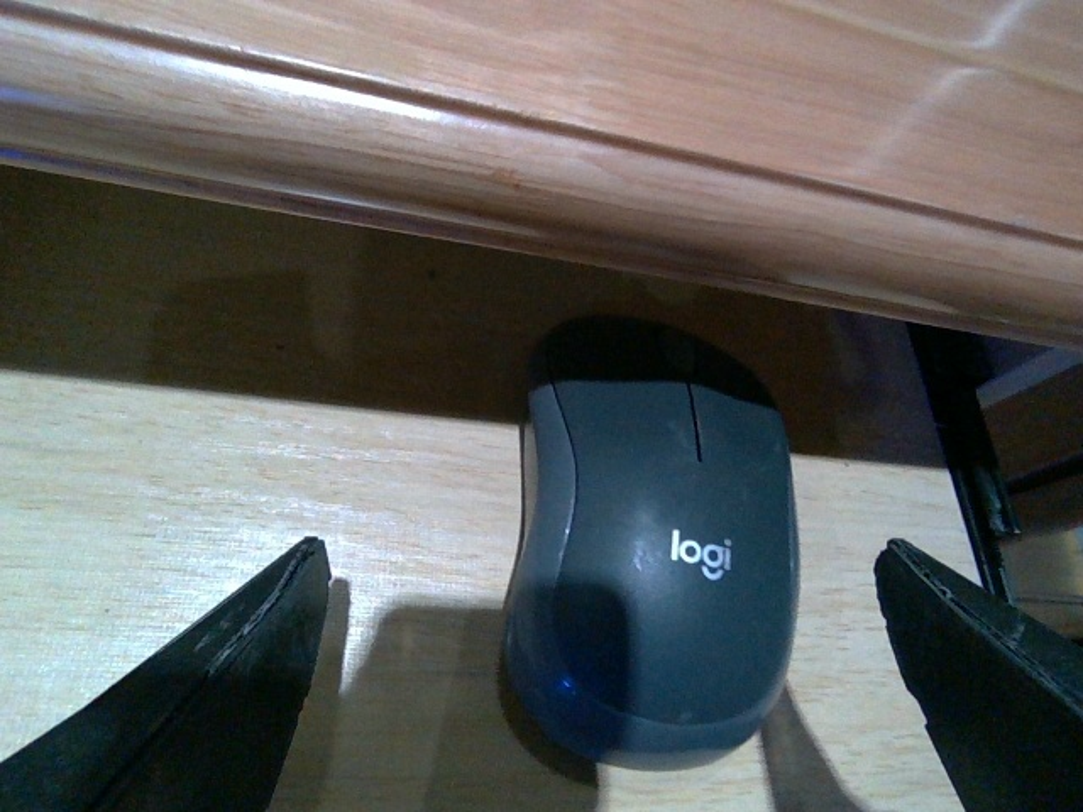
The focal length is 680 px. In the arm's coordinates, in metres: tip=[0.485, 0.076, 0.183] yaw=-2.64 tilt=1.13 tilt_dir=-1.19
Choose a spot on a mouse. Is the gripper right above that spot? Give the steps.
Mouse: at (652, 560)
Spot straight below the gripper: (566, 596)
Error right in the picture ≈ 0.014 m
Error up in the picture ≈ 0.006 m
Picture right, in the arm's axes = (cos(yaw), sin(yaw)) = (cos(-2.64), sin(-2.64)) = (-0.877, -0.481)
Picture up, in the arm's axes = (-sin(yaw), cos(yaw)) = (0.481, -0.877)
Move = error right × picture right + error up × picture up = 0.014 × (-0.877, -0.481) + 0.006 × (0.481, -0.877) = (-0.009, -0.012) m
New position = tip + move = (0.485, 0.076) + (-0.009, -0.012) = (0.476, 0.064) m
Distance to move = √((-0.009)² + (-0.012)²) = 0.015 m
Lined up (within 0.02 m)? 0.015 < 0.02, so yes
